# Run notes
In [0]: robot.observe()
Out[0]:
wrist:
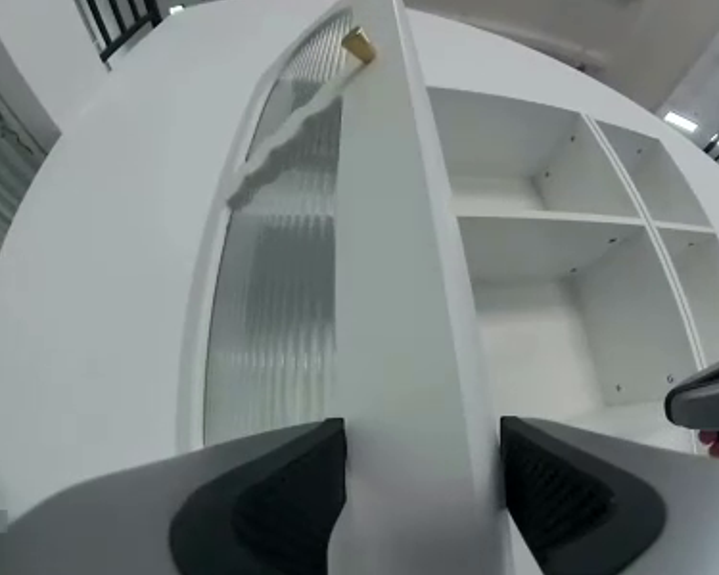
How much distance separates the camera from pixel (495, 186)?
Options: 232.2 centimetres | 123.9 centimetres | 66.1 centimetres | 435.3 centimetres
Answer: 66.1 centimetres
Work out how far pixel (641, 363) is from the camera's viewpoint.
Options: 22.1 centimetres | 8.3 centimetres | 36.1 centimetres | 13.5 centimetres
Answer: 36.1 centimetres
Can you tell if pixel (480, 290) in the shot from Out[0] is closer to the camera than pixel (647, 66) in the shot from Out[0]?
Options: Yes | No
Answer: Yes
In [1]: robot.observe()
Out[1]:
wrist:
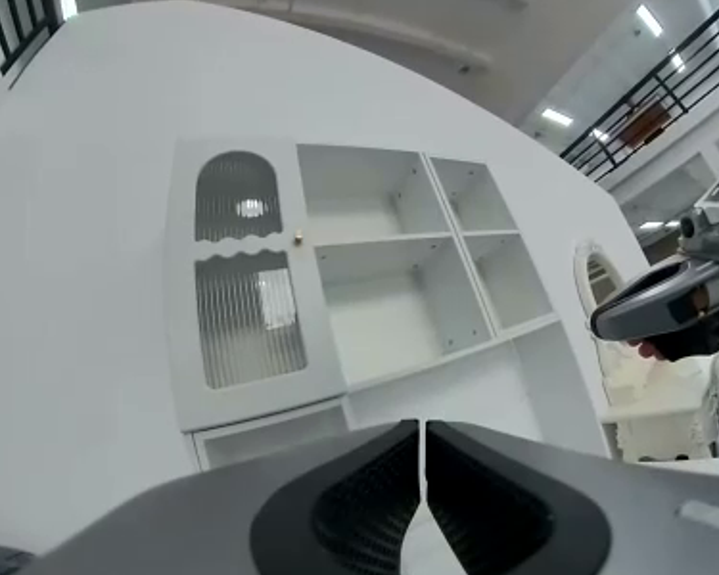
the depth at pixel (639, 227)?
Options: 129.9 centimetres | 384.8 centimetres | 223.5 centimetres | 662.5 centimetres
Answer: 384.8 centimetres
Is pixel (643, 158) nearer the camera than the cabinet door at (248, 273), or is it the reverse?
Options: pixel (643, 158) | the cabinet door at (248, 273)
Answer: the cabinet door at (248, 273)
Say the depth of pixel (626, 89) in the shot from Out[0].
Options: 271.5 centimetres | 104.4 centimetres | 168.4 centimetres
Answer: 271.5 centimetres
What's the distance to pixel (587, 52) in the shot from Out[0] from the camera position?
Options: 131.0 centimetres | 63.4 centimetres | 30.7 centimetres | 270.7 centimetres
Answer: 270.7 centimetres
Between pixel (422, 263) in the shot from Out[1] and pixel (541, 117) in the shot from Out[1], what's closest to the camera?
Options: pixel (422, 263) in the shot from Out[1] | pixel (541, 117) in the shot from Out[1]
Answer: pixel (422, 263) in the shot from Out[1]
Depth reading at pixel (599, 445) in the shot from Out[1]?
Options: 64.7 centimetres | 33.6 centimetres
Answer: 64.7 centimetres
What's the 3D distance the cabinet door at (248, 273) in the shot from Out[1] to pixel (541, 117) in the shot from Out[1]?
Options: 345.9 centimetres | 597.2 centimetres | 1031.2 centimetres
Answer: 597.2 centimetres
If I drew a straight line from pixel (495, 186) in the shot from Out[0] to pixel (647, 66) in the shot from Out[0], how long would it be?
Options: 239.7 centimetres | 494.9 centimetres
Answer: 494.9 centimetres
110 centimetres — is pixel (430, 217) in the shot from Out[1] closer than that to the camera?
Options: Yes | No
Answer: Yes
